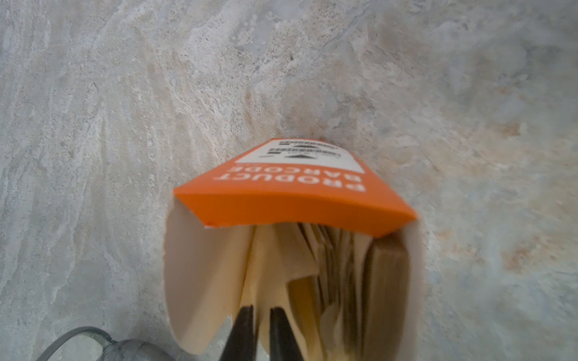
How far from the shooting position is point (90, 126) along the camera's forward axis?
0.704ft

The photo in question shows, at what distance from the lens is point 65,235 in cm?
24.3

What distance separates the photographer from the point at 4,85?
235 millimetres

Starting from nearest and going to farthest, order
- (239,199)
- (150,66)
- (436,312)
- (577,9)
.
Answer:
(239,199) < (577,9) < (436,312) < (150,66)

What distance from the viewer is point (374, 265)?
0.218ft

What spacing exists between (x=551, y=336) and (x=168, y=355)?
0.815ft

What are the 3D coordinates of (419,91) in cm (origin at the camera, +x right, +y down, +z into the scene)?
(7.0, -4.6, 15.3)

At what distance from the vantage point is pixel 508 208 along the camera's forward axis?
0.15m

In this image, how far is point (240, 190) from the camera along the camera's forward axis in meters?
0.06

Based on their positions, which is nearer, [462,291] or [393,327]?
[393,327]

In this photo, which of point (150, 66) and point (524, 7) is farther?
point (150, 66)

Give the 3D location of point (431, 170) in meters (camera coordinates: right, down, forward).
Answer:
(0.078, -0.006, 0.158)

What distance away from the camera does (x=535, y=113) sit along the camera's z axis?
0.471ft

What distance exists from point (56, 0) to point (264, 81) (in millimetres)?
201

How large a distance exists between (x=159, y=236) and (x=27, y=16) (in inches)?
8.82

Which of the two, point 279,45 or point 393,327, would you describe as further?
point 279,45

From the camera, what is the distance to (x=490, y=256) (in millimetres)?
158

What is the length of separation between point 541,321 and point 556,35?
0.438ft

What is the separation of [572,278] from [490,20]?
126 millimetres

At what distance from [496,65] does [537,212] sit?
0.237ft

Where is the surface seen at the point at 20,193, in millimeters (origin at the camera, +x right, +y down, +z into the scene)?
(-279, 13, 252)

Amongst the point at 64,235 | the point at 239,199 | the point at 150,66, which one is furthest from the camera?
the point at 64,235

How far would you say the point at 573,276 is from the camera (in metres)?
0.15
